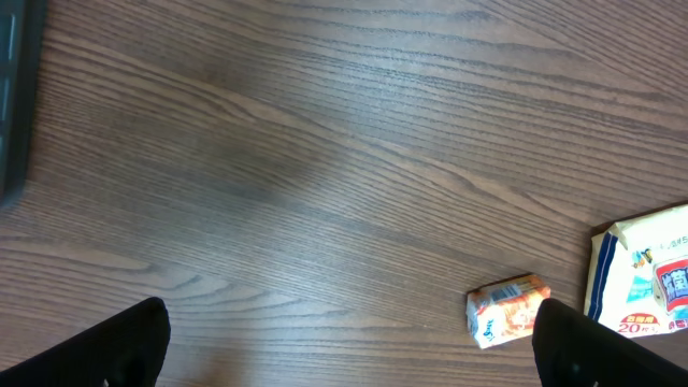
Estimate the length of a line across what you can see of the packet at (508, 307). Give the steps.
True size ≈ 5.4 cm
Edges: (502, 283), (517, 338)
Apparent size = √((517 − 502)² + (338 − 283)²) = 57 px
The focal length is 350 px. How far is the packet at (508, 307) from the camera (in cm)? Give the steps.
Distance = focal length × true size ÷ apparent size = 350 × 5.4 ÷ 57 = 33.2 cm
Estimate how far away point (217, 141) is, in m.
0.275
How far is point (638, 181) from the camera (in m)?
0.330
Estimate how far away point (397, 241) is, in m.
0.321
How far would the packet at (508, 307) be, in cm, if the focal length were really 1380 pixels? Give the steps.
Distance = focal length × true size ÷ apparent size = 1380 × 5.4 ÷ 57 = 130.7 cm
